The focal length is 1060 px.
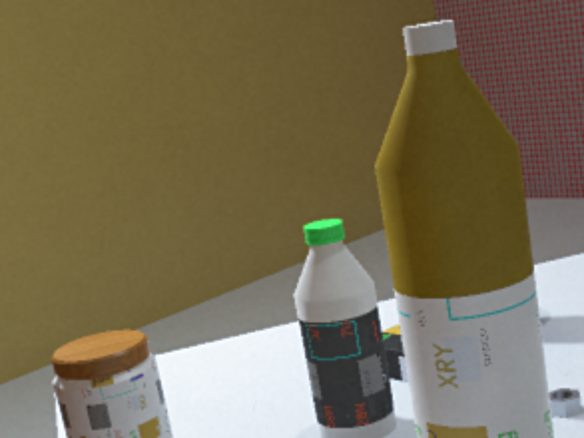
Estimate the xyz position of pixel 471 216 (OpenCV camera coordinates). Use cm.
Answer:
(10.3, -0.2, 60.6)

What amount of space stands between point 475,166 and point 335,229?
0.713ft

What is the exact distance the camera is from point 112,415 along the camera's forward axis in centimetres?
75.7

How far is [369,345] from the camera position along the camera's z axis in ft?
2.649

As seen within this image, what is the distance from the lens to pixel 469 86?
2.038 feet

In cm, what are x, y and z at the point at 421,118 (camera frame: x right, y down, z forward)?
(7.5, -5.8, 61.4)

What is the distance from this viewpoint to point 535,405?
0.639 meters

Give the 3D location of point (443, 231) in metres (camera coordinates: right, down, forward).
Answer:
(0.088, 0.007, 0.610)

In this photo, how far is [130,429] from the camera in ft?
2.502

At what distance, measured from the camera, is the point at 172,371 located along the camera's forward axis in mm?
1084

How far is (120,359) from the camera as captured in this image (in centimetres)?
75.8

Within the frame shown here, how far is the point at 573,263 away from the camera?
1.214 metres

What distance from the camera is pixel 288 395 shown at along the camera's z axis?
95.4 centimetres
